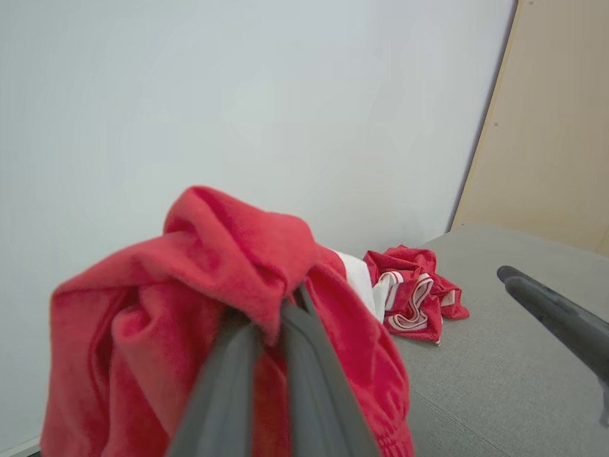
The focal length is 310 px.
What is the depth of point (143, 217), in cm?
56.6
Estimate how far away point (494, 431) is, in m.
0.378
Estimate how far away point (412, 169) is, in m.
1.143
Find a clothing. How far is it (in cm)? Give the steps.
Position in the image: (417, 296)
Edge pixels: (398, 246), (434, 342)
Size in pixels = sqrt((434 - 398)**2 + (342 - 246)**2) = 103 px
Real size ~ 17.5 cm
Distance = focal length * real size / size in pixels = 310 * 17.5 / 103 = 52.7 cm
